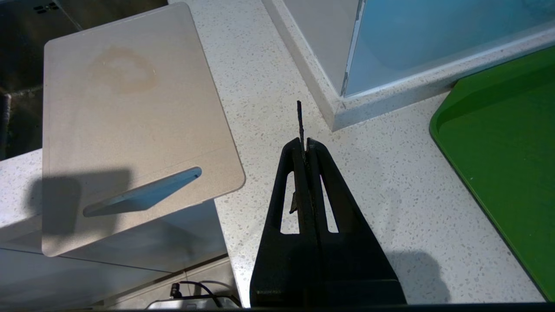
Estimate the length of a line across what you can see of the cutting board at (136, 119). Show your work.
Physical size ≈ 24.7 cm
Opposite edges: (42, 152), (217, 93)
Size in the image = √((217 − 42)² + (152 − 93)²) = 185 px
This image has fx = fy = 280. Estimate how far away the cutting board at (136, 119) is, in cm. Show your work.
Distance from the camera = focal length × physical size / size in the image = 280 × 24.7 / 185 = 37.4 cm
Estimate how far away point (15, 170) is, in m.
0.36
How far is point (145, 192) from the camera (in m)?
0.35
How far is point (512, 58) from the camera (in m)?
0.37
